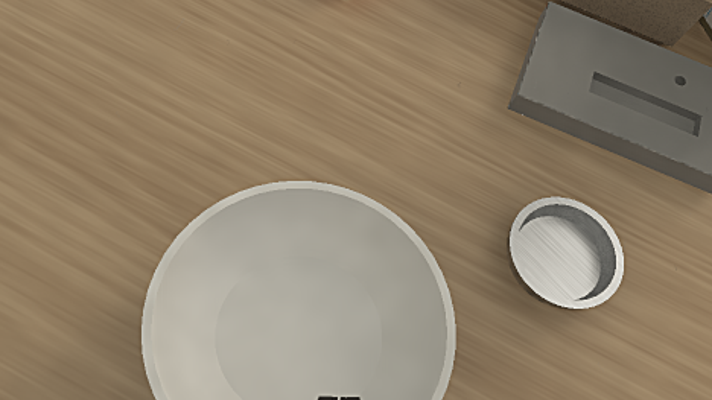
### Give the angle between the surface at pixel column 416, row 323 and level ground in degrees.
42

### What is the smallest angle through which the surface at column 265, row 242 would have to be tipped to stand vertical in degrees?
58

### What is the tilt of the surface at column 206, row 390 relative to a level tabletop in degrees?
33

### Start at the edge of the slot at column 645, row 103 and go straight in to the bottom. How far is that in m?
0.005

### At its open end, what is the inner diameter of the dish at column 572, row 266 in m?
0.048

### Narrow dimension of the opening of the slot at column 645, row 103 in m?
0.015

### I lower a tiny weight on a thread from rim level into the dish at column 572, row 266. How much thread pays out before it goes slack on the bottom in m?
0.009

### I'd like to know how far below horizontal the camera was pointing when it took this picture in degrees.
62

